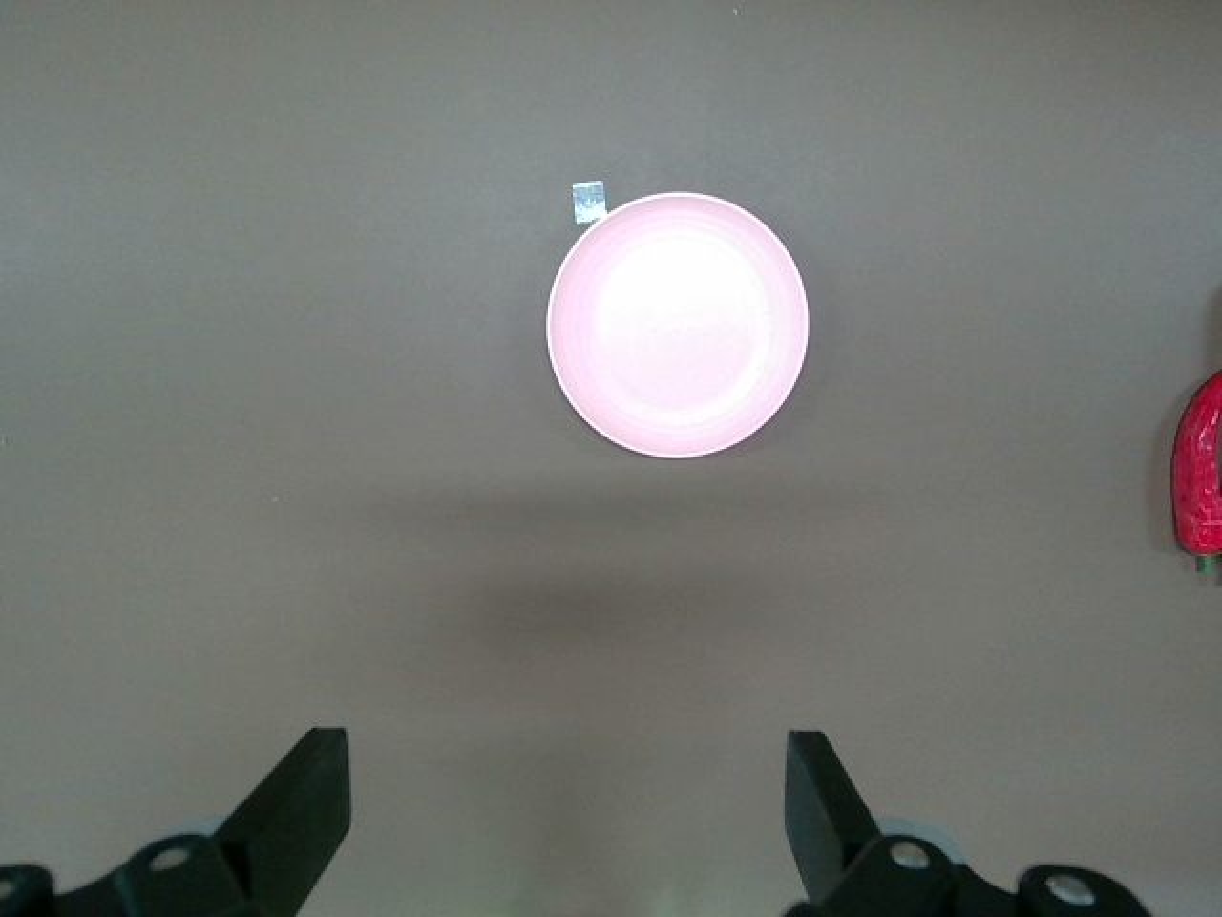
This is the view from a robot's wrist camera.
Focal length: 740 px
width across the pink plate located at (678,325) (centimeters): 20
the pink plate located at (678,325) / the small white tag located at (589,197) distance (centimeters): 12
